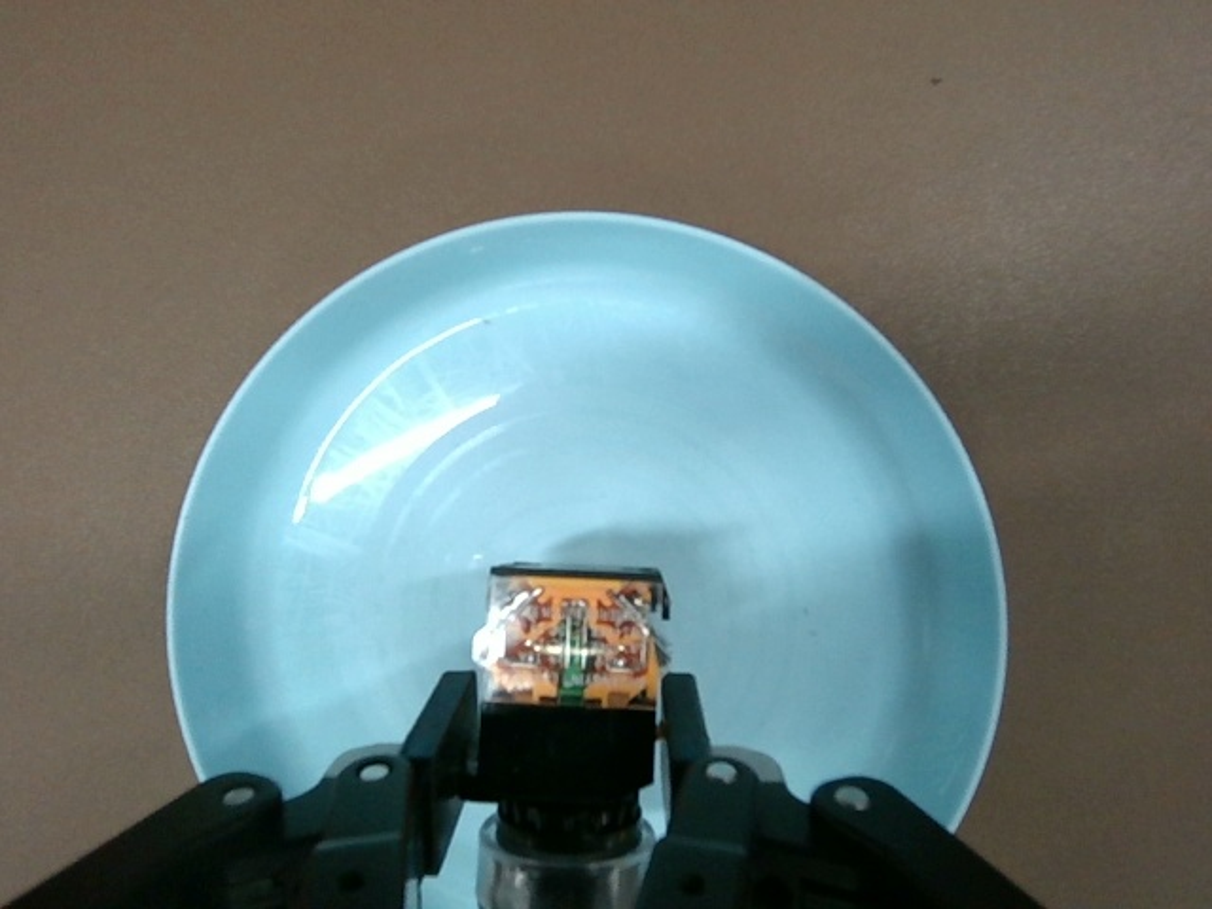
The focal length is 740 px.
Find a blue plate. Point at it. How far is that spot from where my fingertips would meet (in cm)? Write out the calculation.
Where the fingertips would meet: at (565, 740), depth ≈ 16.4 cm
Blue plate: at (616, 389), depth ≈ 17.1 cm
Ahead = object depth - fingertip depth = 17.1 - 16.4 = 0.7 cm
Right of the fingertips ≈ 1.1 cm
Down from the fingertips ≈ -7.9 cm
Total distance = sqrt(ahead^2 + right^2 + down^2) = sqrt(0.7^2 + 1.1^2 + (-7.9)^2) = 8.0 cm
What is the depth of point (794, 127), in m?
0.173
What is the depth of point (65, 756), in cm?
18.9
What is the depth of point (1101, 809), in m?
0.182
